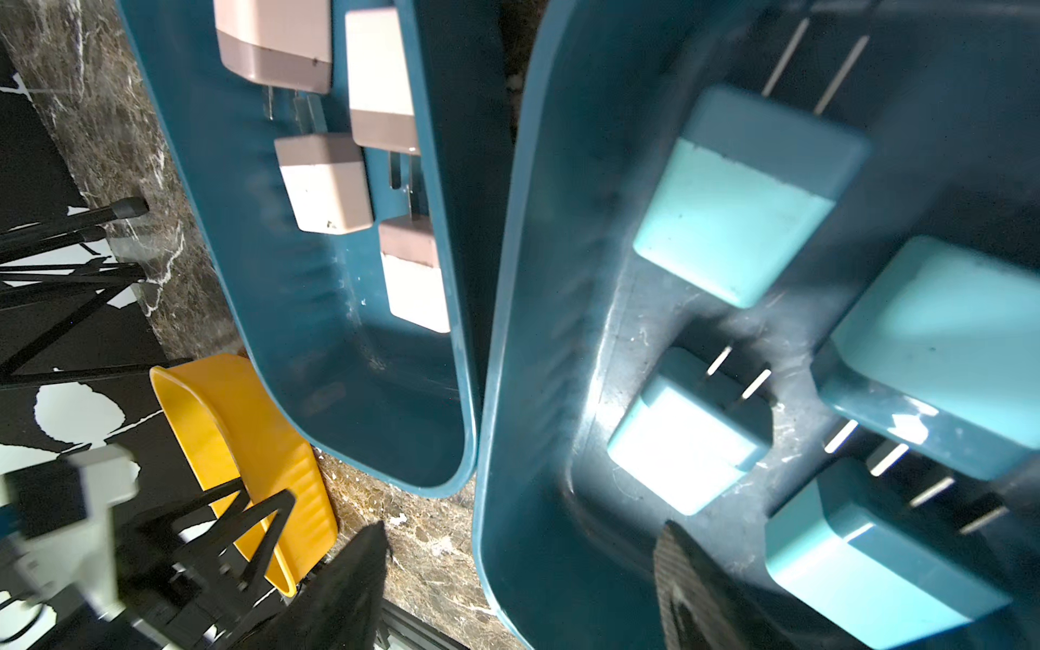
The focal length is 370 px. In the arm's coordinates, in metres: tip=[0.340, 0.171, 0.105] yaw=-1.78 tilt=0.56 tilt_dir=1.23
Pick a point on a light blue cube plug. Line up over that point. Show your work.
Light blue cube plug: pixel (868, 560)
Going straight down, the gripper lands at: (623, 380)
Offset right in the image ≈ 0.089 m
Offset up in the image ≈ -0.026 m
Image right, in the arm's axes = (cos(yaw), sin(yaw)) = (cos(-1.78), sin(-1.78)) = (-0.208, -0.978)
Image up, in the arm's axes = (-sin(yaw), cos(yaw)) = (0.978, -0.208)
Move = offset right × image right + offset up × image up = 0.089 × (-0.208, -0.978) + (-0.026) × (0.978, -0.208) = (-0.044, -0.082) m
Target = tip + move = (0.340, 0.171) + (-0.044, -0.082) = (0.296, 0.089) m
Distance to move = √((-0.044)² + (-0.082)²) = 0.093 m
Already lined up (within 0.02 m)? 0.093 ≥ 0.02, so no
